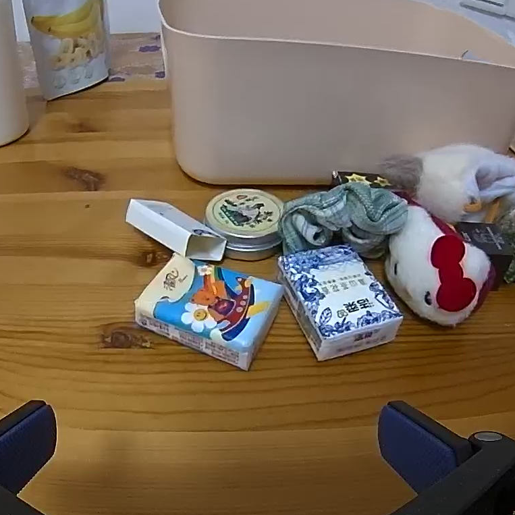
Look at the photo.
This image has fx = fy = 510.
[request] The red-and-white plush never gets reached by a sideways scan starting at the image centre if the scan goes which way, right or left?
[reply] left
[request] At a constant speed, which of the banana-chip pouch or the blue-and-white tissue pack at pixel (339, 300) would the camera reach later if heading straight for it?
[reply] the banana-chip pouch
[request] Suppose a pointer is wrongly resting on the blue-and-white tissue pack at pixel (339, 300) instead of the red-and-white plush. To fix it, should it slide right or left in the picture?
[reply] right
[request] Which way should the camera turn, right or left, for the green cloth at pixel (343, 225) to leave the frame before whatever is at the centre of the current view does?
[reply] left
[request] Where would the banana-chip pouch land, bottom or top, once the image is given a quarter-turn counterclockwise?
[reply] bottom
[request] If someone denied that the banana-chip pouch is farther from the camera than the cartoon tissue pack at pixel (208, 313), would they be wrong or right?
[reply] wrong
